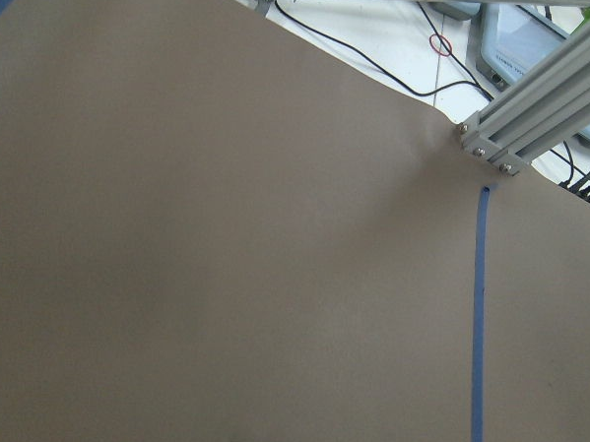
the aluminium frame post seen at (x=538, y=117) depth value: 38.1 cm
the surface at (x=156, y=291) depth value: 26.6 cm
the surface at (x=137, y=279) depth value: 26.5 cm
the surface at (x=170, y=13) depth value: 35.9 cm
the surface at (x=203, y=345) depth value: 26.4 cm
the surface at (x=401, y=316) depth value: 32.7 cm
